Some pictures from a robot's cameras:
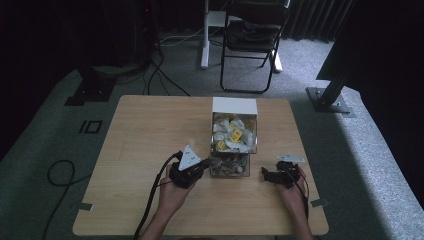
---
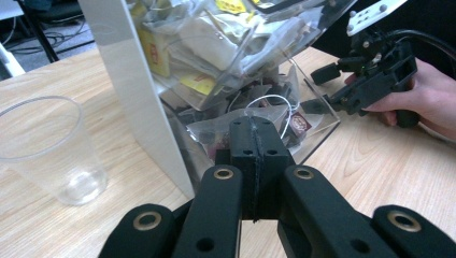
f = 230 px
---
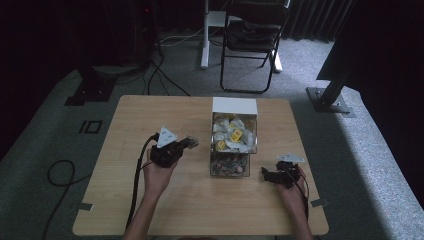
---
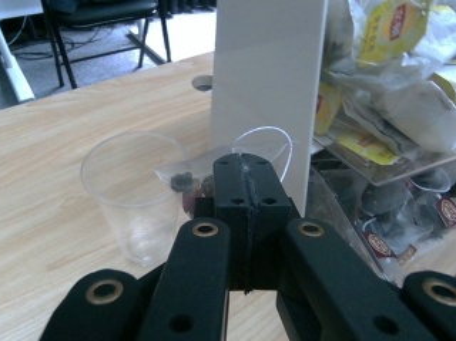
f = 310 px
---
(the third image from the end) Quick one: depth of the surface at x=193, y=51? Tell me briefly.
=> 0.137 meters from the camera.
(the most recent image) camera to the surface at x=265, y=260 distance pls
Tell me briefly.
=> 0.085 meters.
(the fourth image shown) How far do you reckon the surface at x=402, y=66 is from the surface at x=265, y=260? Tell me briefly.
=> It comes to 0.099 meters.
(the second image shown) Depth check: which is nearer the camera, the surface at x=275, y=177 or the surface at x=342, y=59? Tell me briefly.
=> The surface at x=275, y=177 is closest.
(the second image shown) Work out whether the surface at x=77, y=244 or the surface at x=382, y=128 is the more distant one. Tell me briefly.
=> The surface at x=382, y=128 is the more distant one.
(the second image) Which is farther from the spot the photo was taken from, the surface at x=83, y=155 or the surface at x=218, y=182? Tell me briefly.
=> The surface at x=83, y=155 is more distant.
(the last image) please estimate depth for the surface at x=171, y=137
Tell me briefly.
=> Close to 0.364 meters.
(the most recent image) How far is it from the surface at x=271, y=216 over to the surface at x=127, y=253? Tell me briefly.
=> approx 0.186 meters
